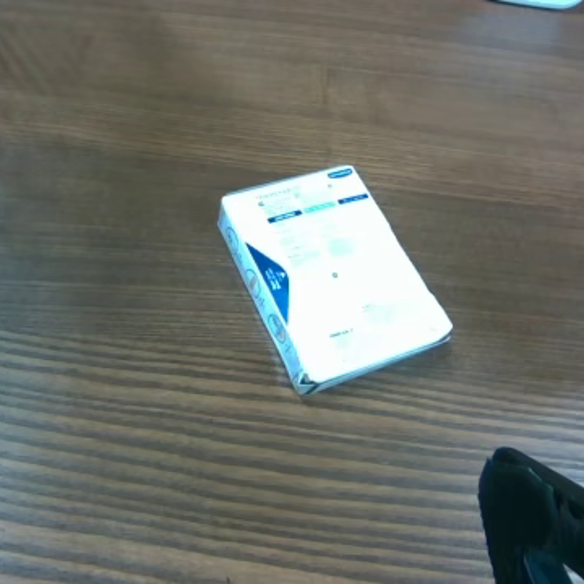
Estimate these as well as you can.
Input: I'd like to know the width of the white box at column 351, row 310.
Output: 8.0 cm.
